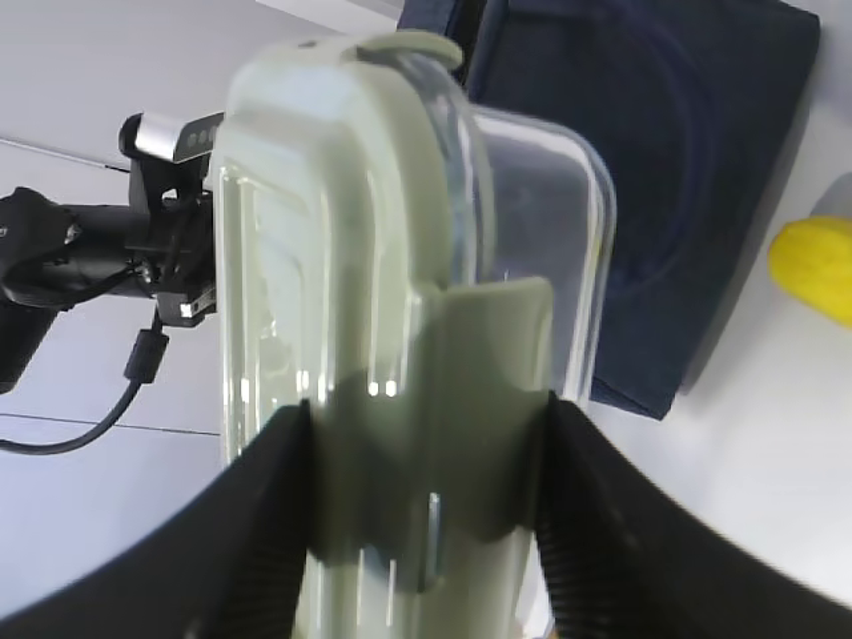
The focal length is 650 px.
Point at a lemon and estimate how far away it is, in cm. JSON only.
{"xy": [812, 252], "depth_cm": 29.0}
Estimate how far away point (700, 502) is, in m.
0.366
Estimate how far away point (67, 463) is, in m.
1.104
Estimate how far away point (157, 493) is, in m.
1.154
